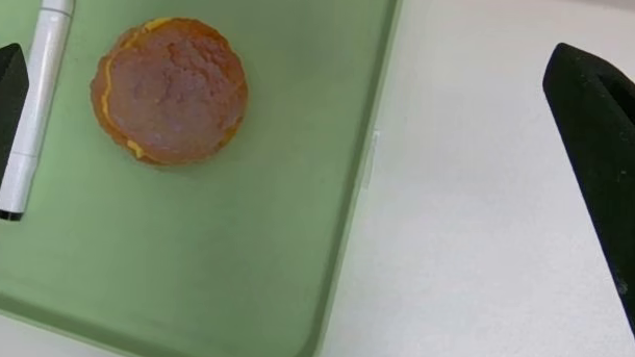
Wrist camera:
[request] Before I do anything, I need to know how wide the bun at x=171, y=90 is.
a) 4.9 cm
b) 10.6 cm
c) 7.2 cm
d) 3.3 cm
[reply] c
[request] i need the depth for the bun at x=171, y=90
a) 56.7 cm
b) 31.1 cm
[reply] b
